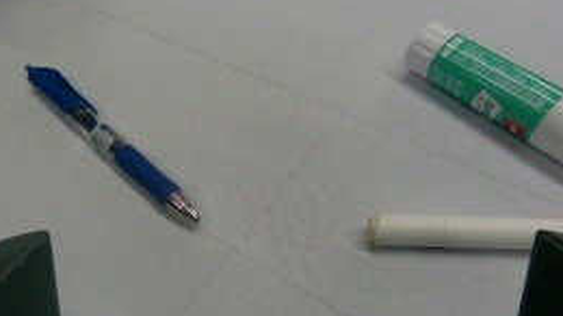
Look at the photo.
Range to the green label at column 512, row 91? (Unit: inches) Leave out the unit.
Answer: 8.1
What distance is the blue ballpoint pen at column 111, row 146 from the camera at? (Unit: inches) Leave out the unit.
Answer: 8.9
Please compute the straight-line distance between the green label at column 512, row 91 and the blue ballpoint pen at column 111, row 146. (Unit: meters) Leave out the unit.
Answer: 0.185
